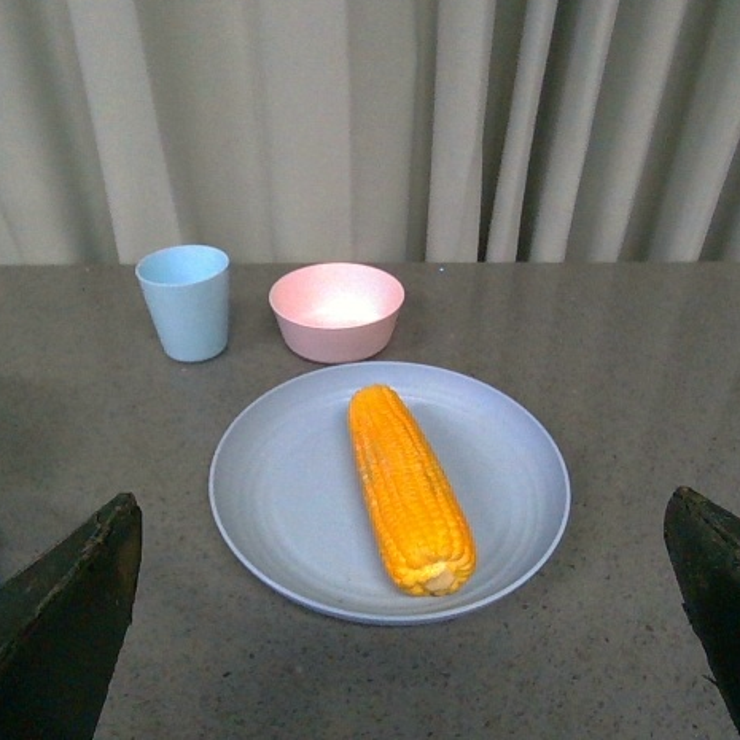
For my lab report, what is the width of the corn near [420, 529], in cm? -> About 4.8cm.
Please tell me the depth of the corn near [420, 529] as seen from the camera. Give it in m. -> About 0.331m.
